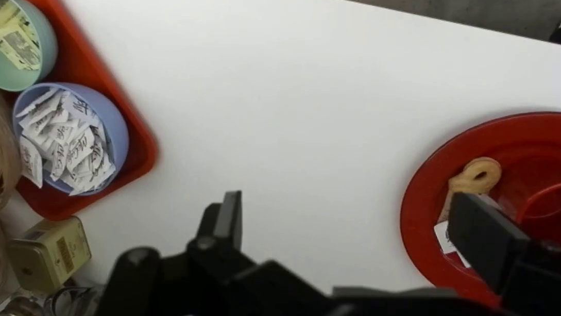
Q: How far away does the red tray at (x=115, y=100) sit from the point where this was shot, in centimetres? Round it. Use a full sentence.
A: In camera coordinates, the red tray at (x=115, y=100) has a depth of 53cm.
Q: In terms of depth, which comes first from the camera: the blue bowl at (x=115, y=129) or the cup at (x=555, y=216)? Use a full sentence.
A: Weighing the blue bowl at (x=115, y=129) against the cup at (x=555, y=216) for camera distance, the nearer is the cup.
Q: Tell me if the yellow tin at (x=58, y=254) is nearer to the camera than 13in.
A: no
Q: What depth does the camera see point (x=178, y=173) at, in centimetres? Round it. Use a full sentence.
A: Along the camera's viewing axis, point (x=178, y=173) is 55cm out.
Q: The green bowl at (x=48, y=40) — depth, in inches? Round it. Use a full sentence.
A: In camera coordinates, the green bowl at (x=48, y=40) has a depth of 19in.
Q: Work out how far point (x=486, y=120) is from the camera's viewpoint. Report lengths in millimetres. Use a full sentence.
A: From the viewpoint of this photo, point (x=486, y=120) is 419mm away.
